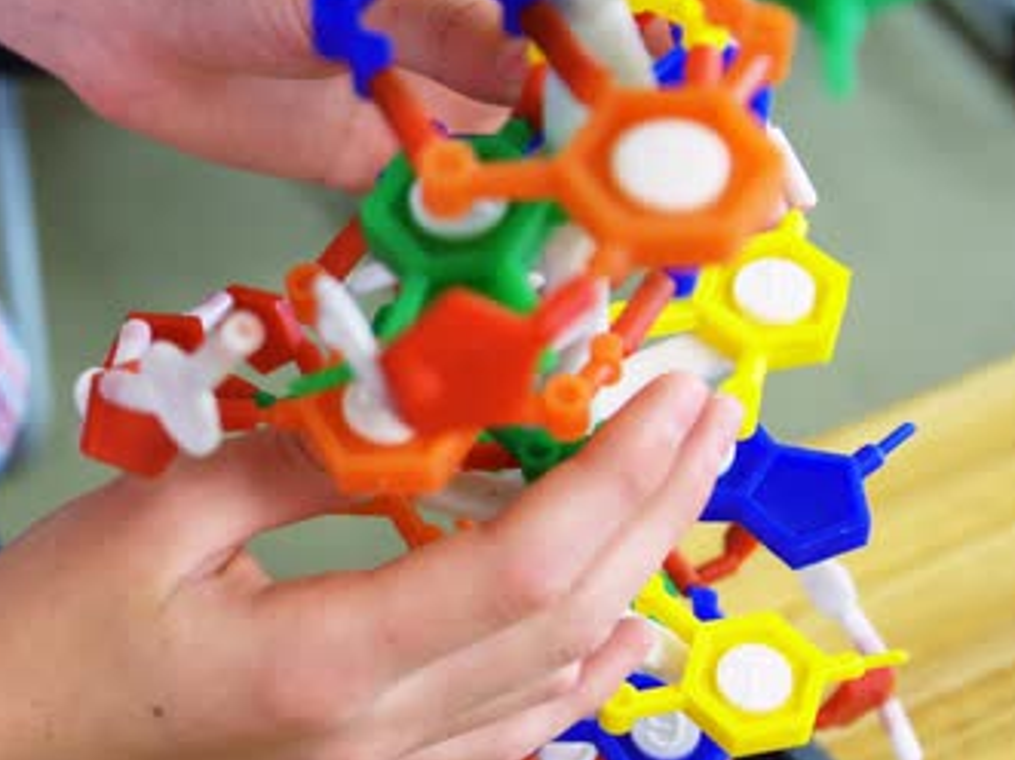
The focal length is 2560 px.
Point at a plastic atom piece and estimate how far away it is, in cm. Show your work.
Pixel: (740, 678)
Edges: (617, 691), (900, 663)
Apparent size = √((900 − 617)² + (691 − 663)²) = 284 px
Real size ≈ 5.4 cm
Distance = focal length × real size / apparent size = 2560 × 5.4 / 284 = 48.7 cm
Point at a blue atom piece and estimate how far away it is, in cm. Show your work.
Pixel: (801, 497)
Edges: (703, 510), (915, 430)
Apparent size = √((915 − 703)² + (510 − 430)²) = 227 px
Real size ≈ 4.2 cm
Distance = focal length × real size / apparent size = 2560 × 4.2 / 227 = 47.4 cm
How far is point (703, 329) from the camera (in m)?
0.48
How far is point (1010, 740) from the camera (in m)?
0.58
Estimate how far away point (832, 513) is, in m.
0.48
